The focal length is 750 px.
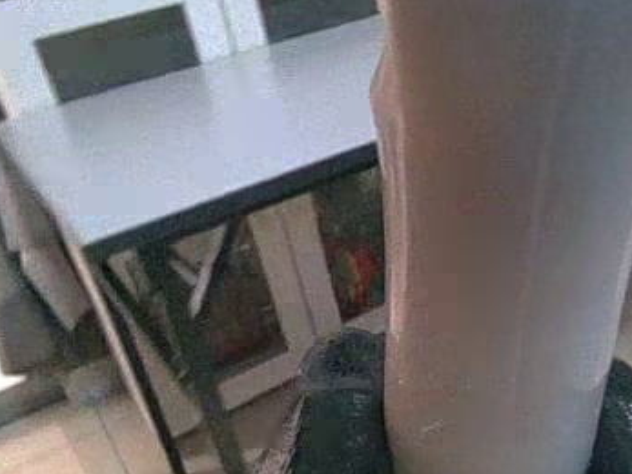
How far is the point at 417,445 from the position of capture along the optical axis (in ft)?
0.218

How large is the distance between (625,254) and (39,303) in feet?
4.444

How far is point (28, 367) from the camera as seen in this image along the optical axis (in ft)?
4.374

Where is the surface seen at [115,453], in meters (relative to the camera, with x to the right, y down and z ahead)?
(-0.346, 0.378, 1.315)

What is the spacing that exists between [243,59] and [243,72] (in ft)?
0.291

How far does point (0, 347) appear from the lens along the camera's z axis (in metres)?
1.314

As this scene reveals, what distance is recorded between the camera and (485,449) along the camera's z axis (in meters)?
0.062

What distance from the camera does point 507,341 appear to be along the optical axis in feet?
0.188

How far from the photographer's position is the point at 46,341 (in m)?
1.331

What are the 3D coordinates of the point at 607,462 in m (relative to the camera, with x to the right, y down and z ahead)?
(0.028, 0.021, 0.067)

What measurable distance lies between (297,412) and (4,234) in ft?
4.275

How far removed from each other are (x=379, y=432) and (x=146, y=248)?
1.750ft

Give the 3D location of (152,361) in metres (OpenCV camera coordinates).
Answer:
(-0.248, 0.193, 1.165)

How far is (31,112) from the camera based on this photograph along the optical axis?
1.042 metres

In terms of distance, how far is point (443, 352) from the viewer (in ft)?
0.197

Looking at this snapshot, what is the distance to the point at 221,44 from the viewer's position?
1121 mm

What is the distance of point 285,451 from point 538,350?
1.02 inches
